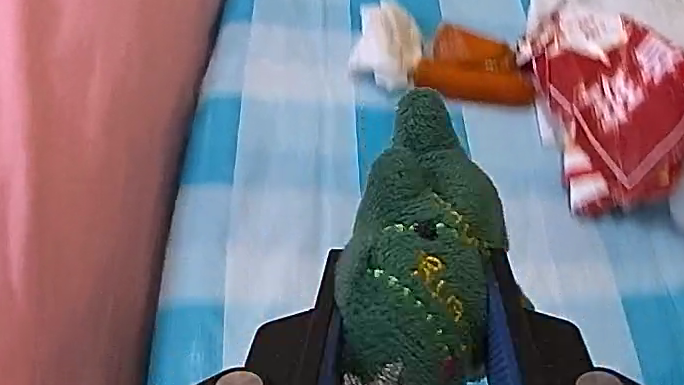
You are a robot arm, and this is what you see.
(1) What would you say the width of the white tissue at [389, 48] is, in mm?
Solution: 35
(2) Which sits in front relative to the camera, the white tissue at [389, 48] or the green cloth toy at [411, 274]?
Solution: green cloth toy
